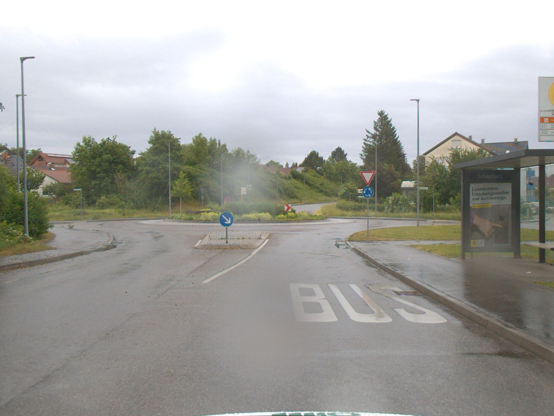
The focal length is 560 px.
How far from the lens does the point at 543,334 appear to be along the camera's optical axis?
651cm

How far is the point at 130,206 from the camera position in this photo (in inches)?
3057

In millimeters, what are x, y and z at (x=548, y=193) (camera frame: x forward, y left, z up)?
(13861, -6796, 342)

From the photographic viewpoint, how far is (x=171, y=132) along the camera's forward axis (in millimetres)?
80199

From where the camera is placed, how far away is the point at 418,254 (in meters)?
17.5

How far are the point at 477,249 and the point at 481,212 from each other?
0.96 metres

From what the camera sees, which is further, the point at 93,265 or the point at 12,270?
the point at 93,265

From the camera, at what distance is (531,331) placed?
21.9ft

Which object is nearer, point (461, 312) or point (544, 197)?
point (461, 312)

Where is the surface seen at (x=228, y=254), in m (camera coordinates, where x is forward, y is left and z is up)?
(19.82, 1.73, -1.55)

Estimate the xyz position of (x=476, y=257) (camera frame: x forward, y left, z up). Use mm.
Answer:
(15531, -5581, -1323)

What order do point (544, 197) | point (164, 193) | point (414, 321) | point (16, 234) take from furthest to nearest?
point (164, 193), point (16, 234), point (544, 197), point (414, 321)

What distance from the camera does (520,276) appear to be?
443 inches

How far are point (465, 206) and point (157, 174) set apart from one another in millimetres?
65210

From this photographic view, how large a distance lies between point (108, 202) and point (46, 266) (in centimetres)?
6309

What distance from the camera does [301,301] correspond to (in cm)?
960

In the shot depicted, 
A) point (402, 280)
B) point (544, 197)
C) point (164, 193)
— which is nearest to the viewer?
point (402, 280)

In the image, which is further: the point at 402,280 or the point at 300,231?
the point at 300,231

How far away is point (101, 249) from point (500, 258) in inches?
674

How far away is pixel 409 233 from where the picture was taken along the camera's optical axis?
3111 cm

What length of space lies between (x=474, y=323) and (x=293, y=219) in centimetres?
3586

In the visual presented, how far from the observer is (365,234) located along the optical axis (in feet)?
97.9

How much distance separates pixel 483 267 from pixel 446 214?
147 ft
